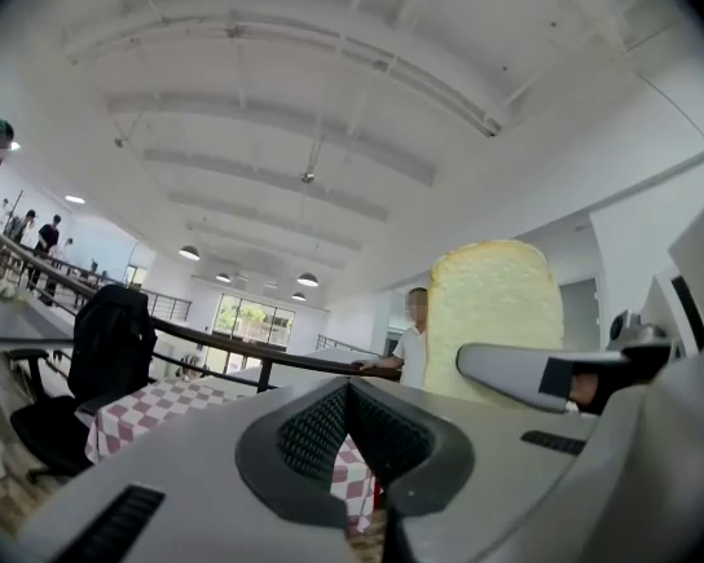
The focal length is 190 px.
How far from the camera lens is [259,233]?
4296 millimetres

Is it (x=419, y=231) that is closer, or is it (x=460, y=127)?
(x=460, y=127)

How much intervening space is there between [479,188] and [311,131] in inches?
72.13

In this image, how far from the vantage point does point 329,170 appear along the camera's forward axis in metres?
2.50

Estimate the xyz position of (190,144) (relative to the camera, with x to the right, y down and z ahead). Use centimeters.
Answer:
(-237.7, -204.7, 202.6)

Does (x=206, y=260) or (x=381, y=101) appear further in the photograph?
(x=206, y=260)

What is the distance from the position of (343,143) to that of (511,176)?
5.613 feet

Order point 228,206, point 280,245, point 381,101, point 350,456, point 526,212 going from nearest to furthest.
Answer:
point 350,456, point 526,212, point 381,101, point 228,206, point 280,245

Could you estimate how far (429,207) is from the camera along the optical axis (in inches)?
92.50

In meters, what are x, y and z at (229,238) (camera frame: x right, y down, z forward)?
(-3.069, -1.081, 4.371)

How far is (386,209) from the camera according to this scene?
10.234 ft

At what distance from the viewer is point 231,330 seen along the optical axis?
16.264 ft

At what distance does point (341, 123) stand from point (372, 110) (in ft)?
1.24

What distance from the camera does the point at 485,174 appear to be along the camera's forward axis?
153.3 centimetres

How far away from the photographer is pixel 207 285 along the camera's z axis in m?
4.95

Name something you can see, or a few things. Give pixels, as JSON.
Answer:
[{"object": "bread", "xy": [492, 317]}]

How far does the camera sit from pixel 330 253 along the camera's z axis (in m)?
4.73

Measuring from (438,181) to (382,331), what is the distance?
8.281 feet
